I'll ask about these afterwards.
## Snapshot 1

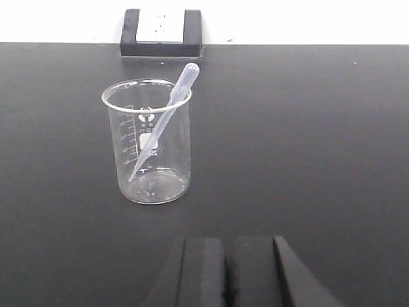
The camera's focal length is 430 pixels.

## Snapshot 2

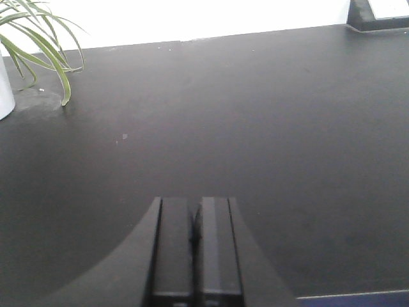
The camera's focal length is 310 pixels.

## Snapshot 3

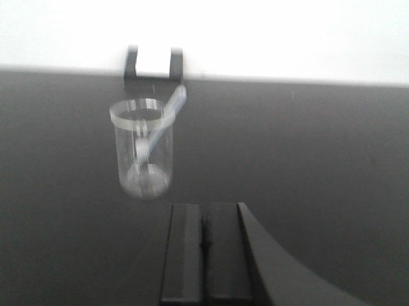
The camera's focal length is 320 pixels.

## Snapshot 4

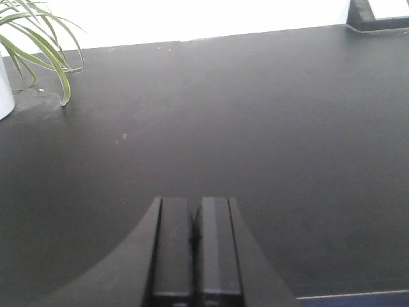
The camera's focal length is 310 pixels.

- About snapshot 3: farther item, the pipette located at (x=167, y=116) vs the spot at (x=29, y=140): The spot at (x=29, y=140).
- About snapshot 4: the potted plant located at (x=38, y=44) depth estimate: 55.6 centimetres.
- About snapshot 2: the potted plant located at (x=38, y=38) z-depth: 55.0 centimetres.
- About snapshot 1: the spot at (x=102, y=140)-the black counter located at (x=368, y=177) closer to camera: The black counter located at (x=368, y=177).
